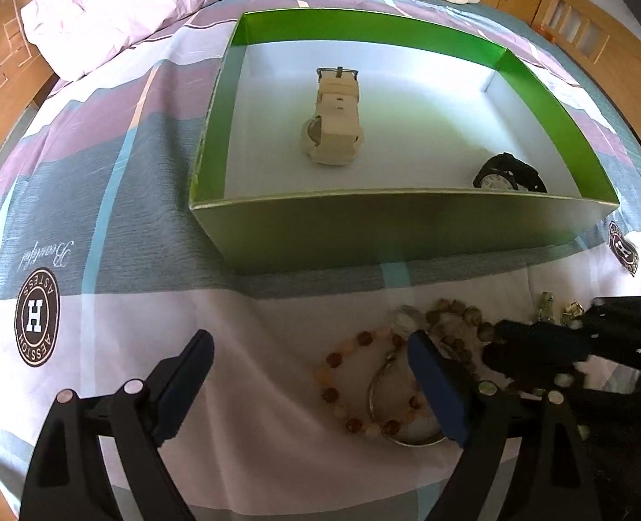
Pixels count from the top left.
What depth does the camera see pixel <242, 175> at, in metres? 0.17 metres
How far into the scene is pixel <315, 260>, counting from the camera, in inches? 5 inches
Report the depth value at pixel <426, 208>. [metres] 0.09 metres
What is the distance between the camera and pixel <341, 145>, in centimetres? 14 centimetres
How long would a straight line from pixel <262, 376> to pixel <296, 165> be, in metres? 0.13 metres
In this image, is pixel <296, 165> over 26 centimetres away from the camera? nope
